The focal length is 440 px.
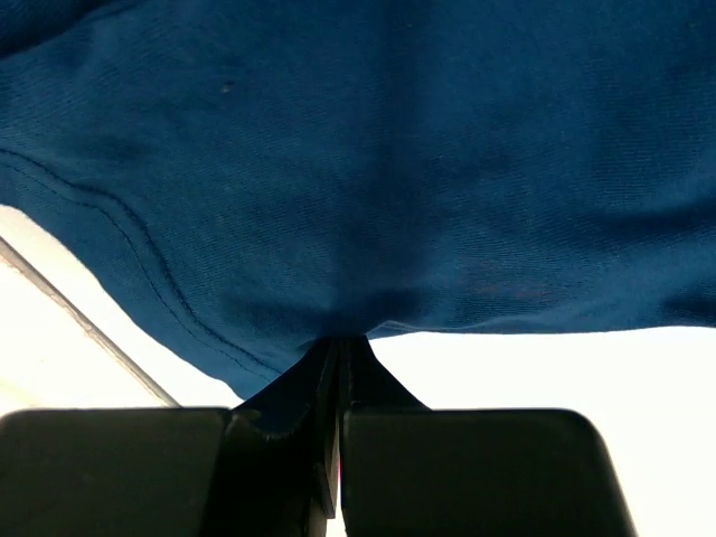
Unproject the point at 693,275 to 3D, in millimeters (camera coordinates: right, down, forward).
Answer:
(84, 1, 111)

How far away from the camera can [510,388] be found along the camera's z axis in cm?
18.3

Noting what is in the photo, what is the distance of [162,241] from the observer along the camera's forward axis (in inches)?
4.93

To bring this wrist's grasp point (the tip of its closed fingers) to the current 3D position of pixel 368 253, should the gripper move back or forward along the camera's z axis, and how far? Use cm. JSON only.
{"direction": "back", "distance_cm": 3.1}

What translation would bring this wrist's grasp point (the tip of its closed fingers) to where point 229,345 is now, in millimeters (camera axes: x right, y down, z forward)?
(-40, 6, 5)

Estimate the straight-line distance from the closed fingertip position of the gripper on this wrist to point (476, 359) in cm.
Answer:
5.7

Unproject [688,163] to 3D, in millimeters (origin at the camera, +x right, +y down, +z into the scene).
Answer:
(70, -23, 93)

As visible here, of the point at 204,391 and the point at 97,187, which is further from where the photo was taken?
the point at 204,391

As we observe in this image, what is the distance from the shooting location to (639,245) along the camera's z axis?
10.5cm

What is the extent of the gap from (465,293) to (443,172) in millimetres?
35

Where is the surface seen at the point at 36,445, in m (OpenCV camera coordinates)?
(-0.024, 0.013, 0.032)

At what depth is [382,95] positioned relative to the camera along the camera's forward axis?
0.306 ft

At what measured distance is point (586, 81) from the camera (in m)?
0.086

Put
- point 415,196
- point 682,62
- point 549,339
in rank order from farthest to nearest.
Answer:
point 549,339, point 415,196, point 682,62

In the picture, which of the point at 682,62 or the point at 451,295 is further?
the point at 451,295

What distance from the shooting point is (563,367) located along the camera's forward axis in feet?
0.547

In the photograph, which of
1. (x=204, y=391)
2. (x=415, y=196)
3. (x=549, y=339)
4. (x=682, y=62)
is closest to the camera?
(x=682, y=62)

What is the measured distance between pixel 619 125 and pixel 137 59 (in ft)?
0.334

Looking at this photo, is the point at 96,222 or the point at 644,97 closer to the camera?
the point at 644,97

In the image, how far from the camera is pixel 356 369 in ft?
0.326

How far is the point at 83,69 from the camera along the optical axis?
9.4 centimetres

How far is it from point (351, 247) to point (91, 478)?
9.1 centimetres

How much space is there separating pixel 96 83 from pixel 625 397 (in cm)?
20.4

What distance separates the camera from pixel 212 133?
10.4cm

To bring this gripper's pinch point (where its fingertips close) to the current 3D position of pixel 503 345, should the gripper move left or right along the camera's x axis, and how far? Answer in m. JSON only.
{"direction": "right", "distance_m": 0.058}

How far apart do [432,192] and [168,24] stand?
6.6cm

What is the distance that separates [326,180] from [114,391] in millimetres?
209
